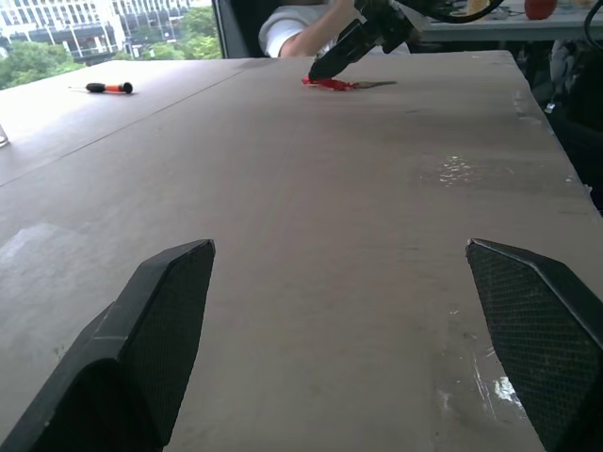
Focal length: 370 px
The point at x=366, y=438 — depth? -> 10.4 cm
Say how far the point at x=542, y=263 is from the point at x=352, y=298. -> 8.5 cm
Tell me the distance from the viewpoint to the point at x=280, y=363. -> 12.6 cm
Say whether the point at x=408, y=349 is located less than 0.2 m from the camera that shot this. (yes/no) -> yes
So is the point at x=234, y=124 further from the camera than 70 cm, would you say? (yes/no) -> no
